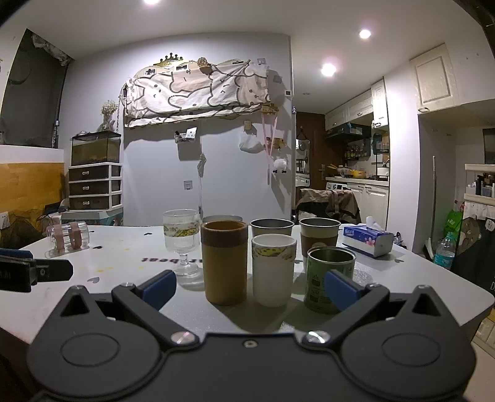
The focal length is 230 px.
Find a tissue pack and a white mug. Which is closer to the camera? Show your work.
Tissue pack: at (375, 243), depth ≈ 49.0 cm
White mug: at (274, 250), depth ≈ 29.6 cm
Comparison: 29.6 < 49.0
Closer: white mug
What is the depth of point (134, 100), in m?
1.224
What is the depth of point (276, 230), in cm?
38.9
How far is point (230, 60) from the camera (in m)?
1.273
